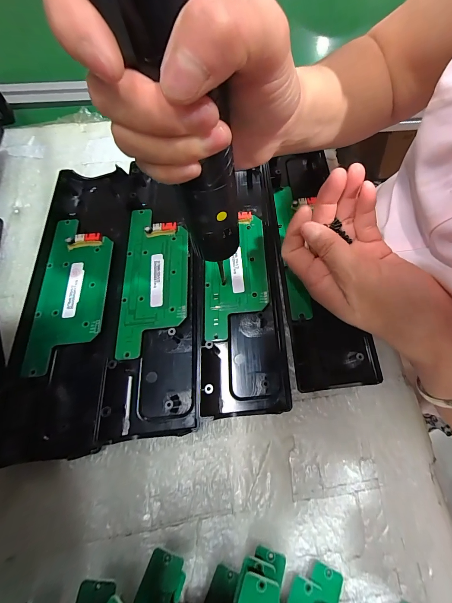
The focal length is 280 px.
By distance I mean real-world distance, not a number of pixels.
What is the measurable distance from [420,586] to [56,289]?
0.334 metres

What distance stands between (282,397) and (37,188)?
0.323 metres

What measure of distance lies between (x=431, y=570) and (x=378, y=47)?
40.1cm

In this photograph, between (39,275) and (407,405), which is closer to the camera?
(407,405)

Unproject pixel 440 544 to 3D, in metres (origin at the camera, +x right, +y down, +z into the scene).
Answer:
(0.143, 0.154, 0.193)

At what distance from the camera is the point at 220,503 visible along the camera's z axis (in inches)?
8.63

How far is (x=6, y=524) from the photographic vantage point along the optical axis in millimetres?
231

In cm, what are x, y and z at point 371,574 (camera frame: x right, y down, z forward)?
(9.7, 16.9, 19.8)

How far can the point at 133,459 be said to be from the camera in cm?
23.3

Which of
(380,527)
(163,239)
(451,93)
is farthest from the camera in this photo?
(163,239)

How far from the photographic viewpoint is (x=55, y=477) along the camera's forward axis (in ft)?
0.779

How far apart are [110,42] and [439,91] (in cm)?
18.3

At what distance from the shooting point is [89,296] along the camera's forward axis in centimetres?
26.1

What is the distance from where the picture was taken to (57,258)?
275mm

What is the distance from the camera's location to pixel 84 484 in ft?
0.764

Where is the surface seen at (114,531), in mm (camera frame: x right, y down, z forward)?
(-67, 143, 224)

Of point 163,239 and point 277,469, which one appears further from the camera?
point 163,239

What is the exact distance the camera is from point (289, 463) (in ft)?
0.720

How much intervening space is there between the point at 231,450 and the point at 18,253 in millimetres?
260

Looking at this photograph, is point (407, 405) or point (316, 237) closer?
point (316, 237)

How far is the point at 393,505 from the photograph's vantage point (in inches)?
7.86

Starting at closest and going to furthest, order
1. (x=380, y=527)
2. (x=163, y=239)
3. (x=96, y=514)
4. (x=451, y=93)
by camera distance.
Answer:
1. (x=451, y=93)
2. (x=380, y=527)
3. (x=96, y=514)
4. (x=163, y=239)

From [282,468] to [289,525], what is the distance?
0.102 feet
